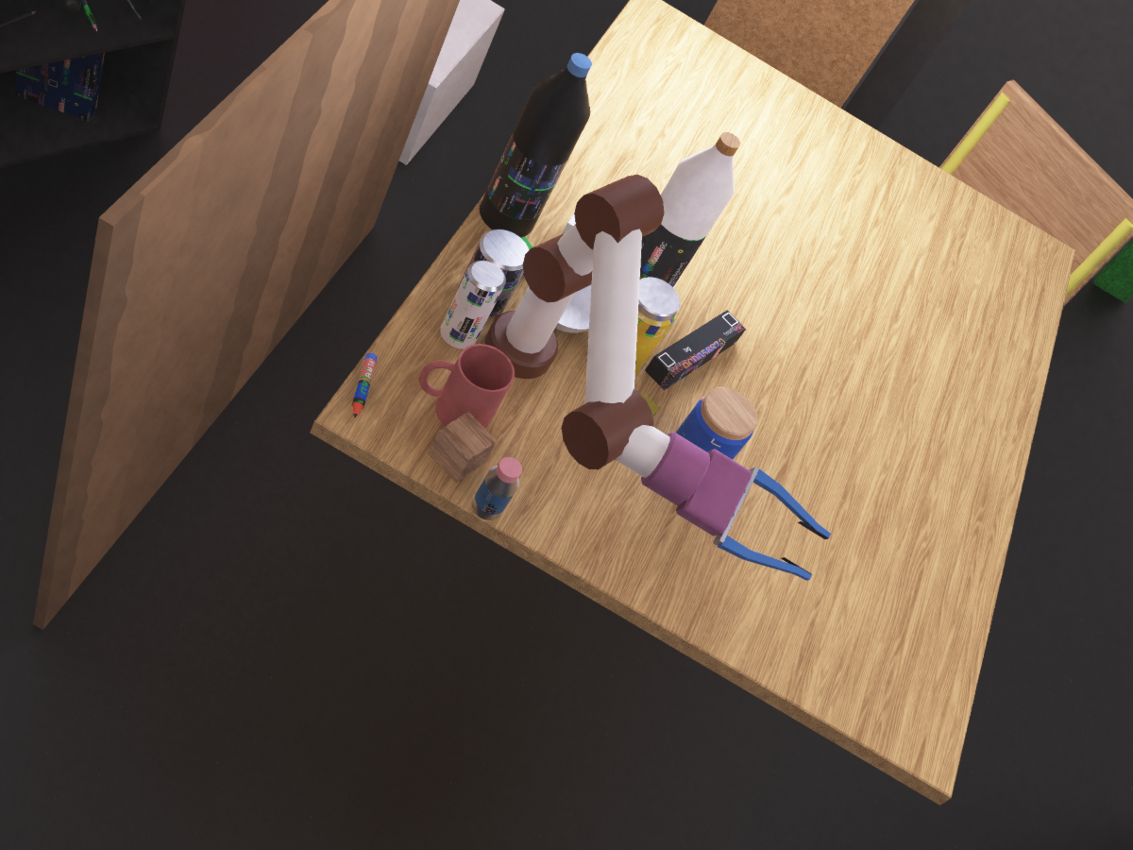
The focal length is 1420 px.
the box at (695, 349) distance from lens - 2.07 meters.
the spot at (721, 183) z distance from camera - 1.96 meters.
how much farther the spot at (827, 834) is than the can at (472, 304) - 0.93 meters.
